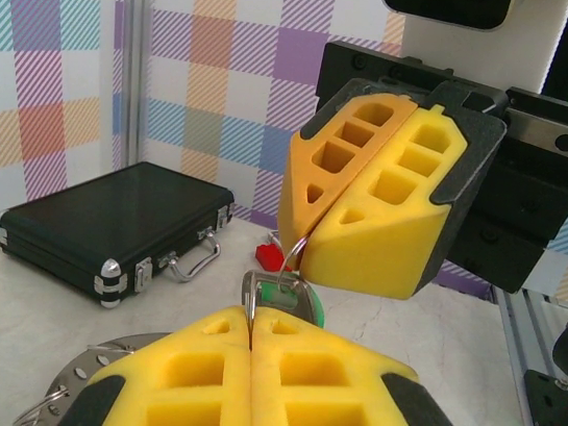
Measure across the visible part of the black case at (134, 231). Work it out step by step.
Physical size: about 30.8 cm
Edges: (37, 266), (233, 197)
Size in pixels = sqrt((233 - 37)^2 + (266 - 197)^2) = 208 px
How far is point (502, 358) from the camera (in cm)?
50.1
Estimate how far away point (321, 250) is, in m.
0.103
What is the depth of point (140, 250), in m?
0.500
